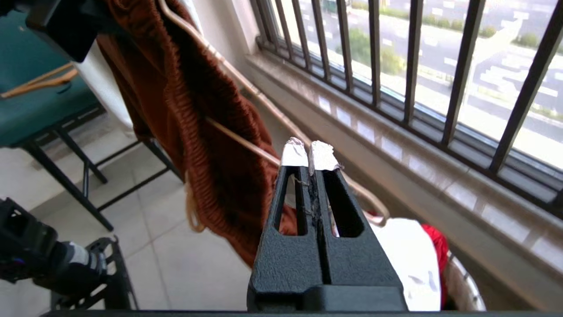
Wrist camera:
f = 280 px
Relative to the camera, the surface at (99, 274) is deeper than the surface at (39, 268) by 8.9 cm.
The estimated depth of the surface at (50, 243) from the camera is 49.2 cm.
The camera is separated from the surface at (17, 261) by 44.5 cm.
